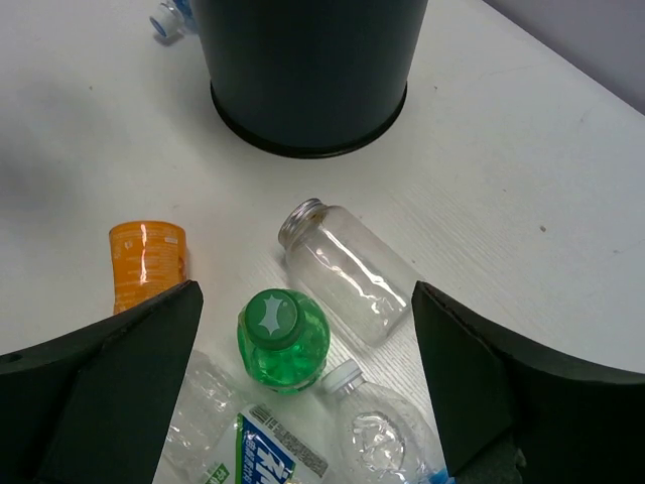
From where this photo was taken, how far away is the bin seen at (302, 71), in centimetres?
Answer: 32.9
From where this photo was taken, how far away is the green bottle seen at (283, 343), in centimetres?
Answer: 20.3
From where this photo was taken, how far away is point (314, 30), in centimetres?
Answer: 29.5
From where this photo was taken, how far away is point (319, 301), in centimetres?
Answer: 36.8
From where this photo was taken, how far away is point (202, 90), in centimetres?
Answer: 46.4
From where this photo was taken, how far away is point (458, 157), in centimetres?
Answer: 43.4
